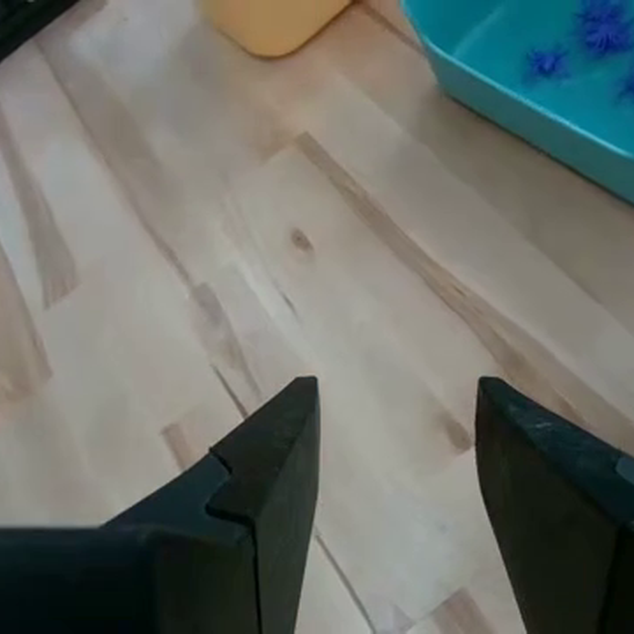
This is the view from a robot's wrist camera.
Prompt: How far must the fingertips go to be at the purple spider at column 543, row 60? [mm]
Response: The purple spider at column 543, row 60 is 296mm away.

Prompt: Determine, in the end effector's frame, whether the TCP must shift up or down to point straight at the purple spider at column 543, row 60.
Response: The gripper should go up.

